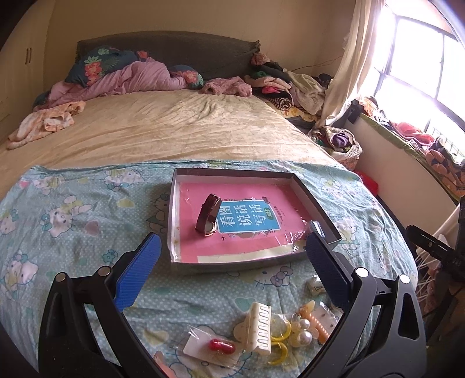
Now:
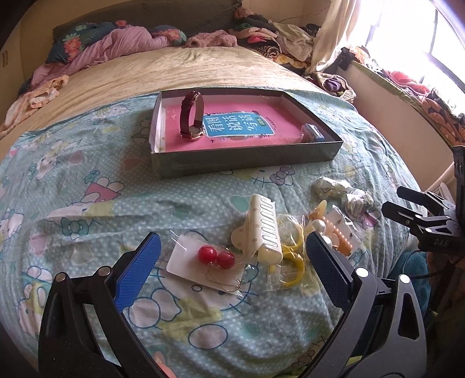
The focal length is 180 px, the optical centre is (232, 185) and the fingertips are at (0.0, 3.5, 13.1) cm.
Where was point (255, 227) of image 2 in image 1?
[253, 332]
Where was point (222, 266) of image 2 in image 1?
[225, 352]
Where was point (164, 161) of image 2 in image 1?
[182, 267]
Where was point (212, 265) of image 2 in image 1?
[218, 352]
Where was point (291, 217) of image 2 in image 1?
[282, 317]
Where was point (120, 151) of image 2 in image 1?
[137, 236]
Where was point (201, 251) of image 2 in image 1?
[211, 342]
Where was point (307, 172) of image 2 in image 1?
[304, 270]
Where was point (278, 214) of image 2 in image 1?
[273, 314]
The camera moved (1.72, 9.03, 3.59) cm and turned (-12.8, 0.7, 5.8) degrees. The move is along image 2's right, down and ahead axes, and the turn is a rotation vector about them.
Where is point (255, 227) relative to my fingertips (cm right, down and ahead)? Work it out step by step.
Same point in image 1: (253, 332)
Lens distortion: too large to triangulate
Estimated depth ≈ 14.8 cm
Right of the camera = (x - centre x) · depth / focal length = (255 - 232) · 14.8 / 180 = 1.9 cm
Down from the camera = (y - centre y) · depth / focal length = (227 - 185) · 14.8 / 180 = 3.5 cm
From the fingertips = (right, down, depth) - fingertips = (1.9, 3.5, 14.8) - (0.0, 3.5, 13.1) = (1.9, 0.0, 1.7) cm
If I closed now, would that point be between the fingertips? no
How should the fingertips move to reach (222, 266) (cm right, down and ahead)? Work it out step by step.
Same point in image 1: (225, 352)
Lens distortion: too large to triangulate
Estimated depth ≈ 14.6 cm
Right of the camera ≈ -0.9 cm
Down from the camera ≈ 7.1 cm
From the fingertips = (right, down, depth) - fingertips = (-0.9, 7.1, 14.6) - (0.0, 3.5, 13.1) = (-0.9, 3.6, 1.5) cm
If I closed now, would that point be between the fingertips? no
